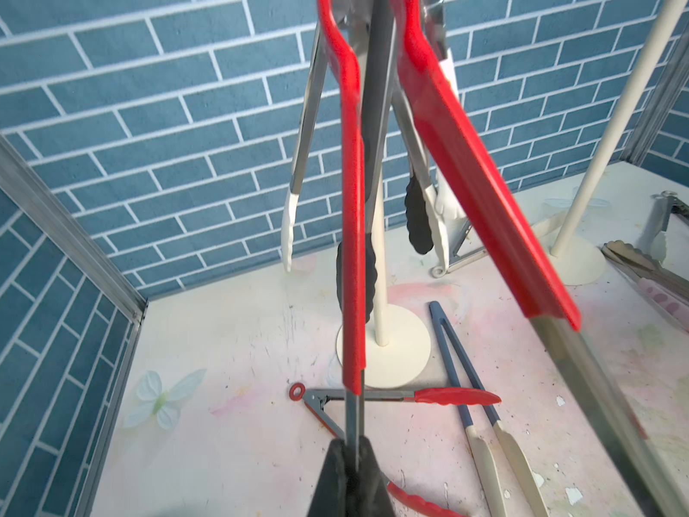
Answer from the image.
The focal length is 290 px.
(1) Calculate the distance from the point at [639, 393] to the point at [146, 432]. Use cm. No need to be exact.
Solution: 63 centimeters
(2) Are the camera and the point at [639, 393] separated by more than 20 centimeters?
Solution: yes
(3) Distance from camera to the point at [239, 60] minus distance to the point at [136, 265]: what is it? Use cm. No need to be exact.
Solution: -12 centimeters
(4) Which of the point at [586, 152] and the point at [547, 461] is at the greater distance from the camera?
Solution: the point at [586, 152]
